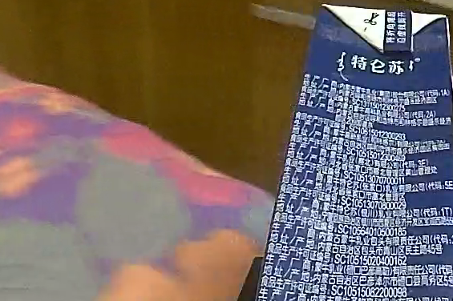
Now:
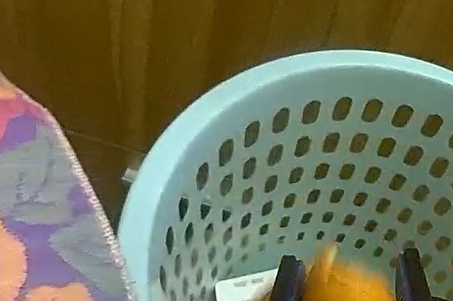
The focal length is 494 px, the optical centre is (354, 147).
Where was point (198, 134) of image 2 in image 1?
hidden
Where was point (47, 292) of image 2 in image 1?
hidden
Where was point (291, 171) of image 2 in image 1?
hidden
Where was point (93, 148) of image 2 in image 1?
hidden
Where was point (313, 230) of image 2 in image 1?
out of view
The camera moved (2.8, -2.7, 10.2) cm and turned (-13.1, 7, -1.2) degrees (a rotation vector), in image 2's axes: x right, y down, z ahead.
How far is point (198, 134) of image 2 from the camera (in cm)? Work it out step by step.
In image 1: hidden, so can't triangulate
Depth ≈ 22.7 cm
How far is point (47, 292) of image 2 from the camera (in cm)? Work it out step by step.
In image 1: hidden, so can't triangulate
Depth ≈ 11.3 cm
